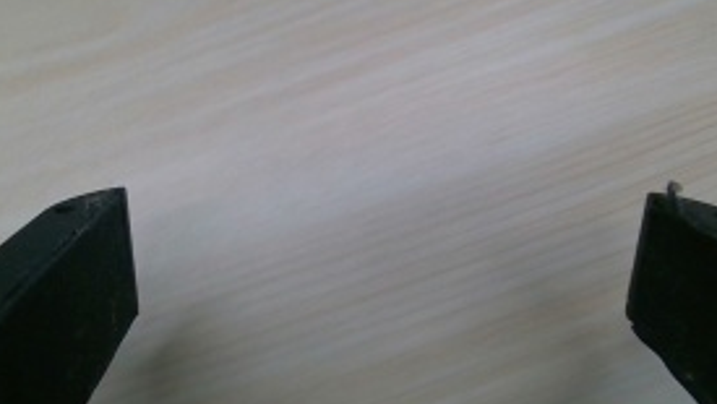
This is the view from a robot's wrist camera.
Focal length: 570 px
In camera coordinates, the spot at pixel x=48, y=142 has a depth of 12.0 centimeters.
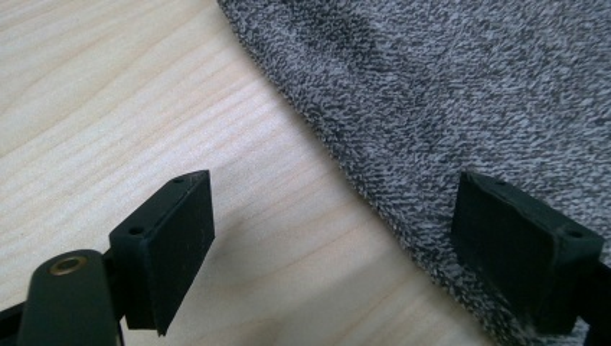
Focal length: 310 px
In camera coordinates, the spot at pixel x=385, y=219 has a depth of 9.9 centimeters.
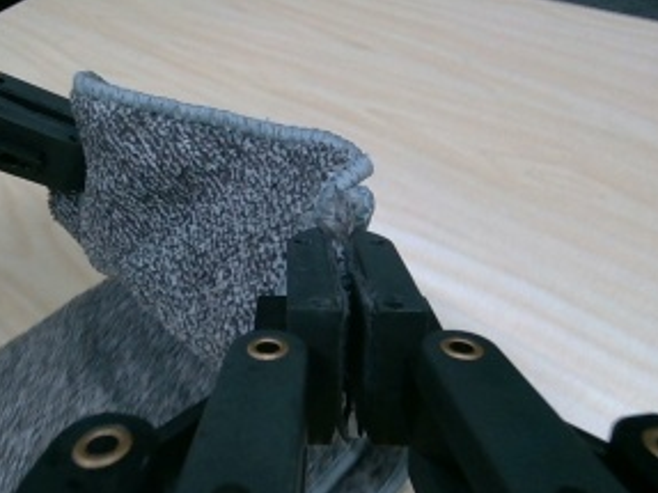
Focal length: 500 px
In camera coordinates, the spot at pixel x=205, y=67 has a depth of 35.1 centimeters.
